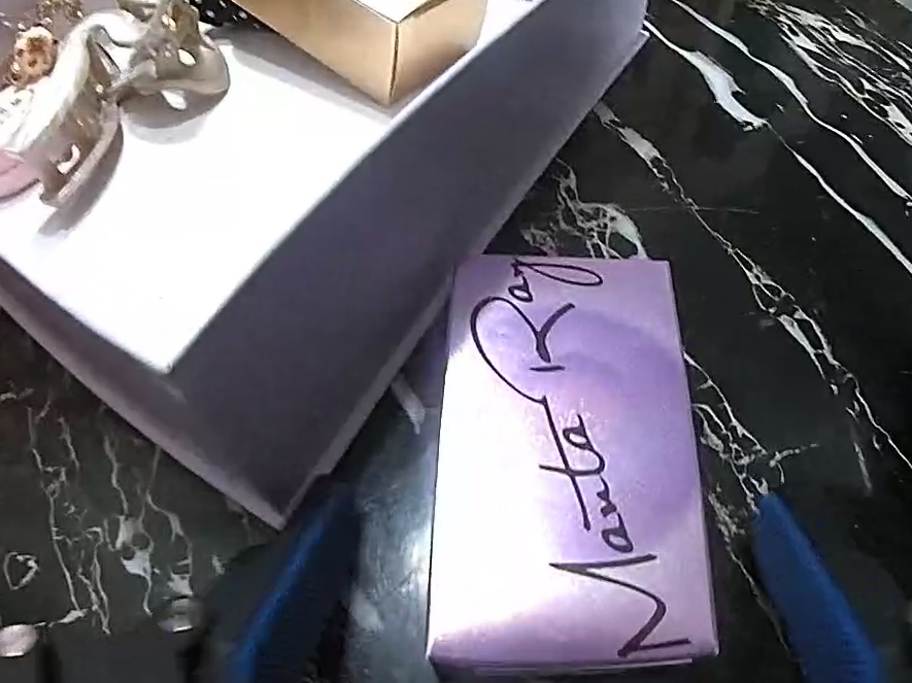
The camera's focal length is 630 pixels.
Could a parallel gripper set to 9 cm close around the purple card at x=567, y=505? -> yes
